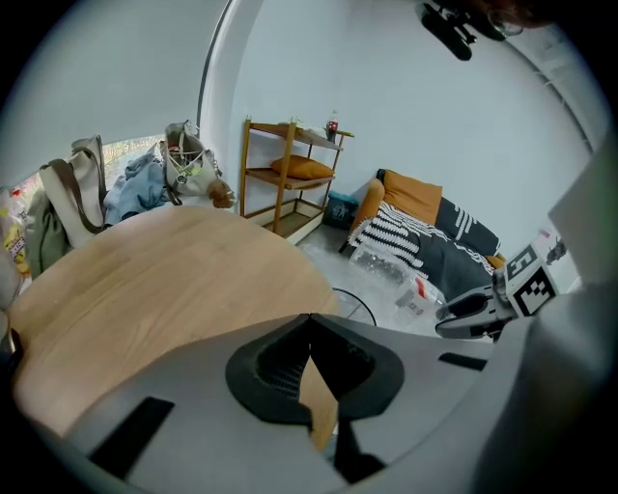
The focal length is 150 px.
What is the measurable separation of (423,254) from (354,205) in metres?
0.69

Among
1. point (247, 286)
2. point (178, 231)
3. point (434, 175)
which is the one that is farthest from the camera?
point (434, 175)

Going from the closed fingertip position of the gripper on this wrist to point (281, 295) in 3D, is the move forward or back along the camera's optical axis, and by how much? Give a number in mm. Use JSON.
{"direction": "forward", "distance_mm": 71}

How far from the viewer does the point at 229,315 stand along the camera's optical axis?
0.468 feet

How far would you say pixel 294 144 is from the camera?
891 millimetres

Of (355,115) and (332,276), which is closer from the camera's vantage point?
(332,276)

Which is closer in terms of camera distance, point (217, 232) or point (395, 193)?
point (217, 232)

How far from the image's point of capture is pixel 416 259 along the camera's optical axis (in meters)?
0.76

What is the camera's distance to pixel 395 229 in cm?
77.9

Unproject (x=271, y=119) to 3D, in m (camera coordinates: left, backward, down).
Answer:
(0.181, -0.609, -0.659)

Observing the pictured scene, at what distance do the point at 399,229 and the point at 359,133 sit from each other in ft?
3.12

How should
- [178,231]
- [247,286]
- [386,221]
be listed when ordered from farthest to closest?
[386,221], [178,231], [247,286]

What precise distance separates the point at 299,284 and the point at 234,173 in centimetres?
64.0

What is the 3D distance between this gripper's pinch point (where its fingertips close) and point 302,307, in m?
0.07

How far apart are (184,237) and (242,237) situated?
10.5 cm

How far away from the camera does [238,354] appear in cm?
4.9

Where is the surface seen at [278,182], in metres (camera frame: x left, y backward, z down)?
(0.113, -0.559, -0.254)

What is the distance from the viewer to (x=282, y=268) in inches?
8.58

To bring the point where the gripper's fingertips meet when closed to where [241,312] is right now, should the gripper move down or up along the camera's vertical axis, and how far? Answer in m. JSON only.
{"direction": "down", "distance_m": 0.023}

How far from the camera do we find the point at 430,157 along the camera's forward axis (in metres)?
0.94

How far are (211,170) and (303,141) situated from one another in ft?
2.10

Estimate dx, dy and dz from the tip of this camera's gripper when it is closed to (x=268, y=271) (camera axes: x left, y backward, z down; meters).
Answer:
(0.063, -0.097, -0.015)

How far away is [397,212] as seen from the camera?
0.93 m

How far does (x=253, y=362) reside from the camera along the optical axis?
4.5 centimetres

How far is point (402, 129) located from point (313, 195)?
3.369ft

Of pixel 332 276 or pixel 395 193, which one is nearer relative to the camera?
pixel 332 276

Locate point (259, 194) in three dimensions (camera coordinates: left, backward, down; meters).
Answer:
(0.297, -0.867, -0.321)
